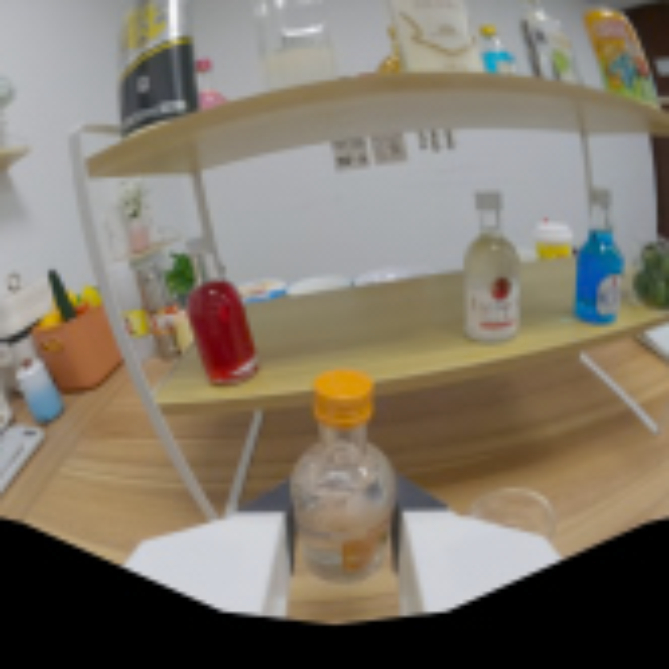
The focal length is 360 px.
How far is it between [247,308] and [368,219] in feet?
5.577

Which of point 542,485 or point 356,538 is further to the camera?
point 542,485

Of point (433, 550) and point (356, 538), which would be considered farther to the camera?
point (356, 538)

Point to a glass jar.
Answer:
(292, 18)

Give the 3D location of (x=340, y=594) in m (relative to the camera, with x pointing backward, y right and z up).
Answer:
(-0.219, 0.005, -0.205)

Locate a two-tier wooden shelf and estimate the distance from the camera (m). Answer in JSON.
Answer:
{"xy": [413, 348], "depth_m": 0.236}

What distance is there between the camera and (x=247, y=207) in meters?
1.904

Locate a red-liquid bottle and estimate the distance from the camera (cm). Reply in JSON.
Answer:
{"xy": [223, 332], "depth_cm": 21.5}

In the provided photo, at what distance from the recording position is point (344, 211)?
1.919 m

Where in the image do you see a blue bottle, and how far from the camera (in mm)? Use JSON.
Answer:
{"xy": [598, 276], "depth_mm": 194}

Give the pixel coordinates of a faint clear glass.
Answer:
[521, 509]

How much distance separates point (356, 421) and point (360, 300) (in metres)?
0.258

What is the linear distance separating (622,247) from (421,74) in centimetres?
288.7

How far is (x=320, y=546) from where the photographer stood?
0.104 metres

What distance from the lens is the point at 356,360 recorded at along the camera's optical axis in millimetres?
237

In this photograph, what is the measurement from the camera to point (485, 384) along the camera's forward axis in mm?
437

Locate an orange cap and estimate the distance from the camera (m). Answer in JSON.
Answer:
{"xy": [344, 396], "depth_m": 0.088}

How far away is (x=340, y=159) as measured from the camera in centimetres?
179.1

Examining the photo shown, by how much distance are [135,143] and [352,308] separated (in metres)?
0.233

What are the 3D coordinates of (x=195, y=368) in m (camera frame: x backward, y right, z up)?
(-0.263, -0.110, -0.028)

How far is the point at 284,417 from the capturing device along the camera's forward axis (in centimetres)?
45.4

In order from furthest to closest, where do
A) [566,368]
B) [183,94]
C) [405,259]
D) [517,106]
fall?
1. [405,259]
2. [566,368]
3. [517,106]
4. [183,94]

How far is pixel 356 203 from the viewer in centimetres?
189.9
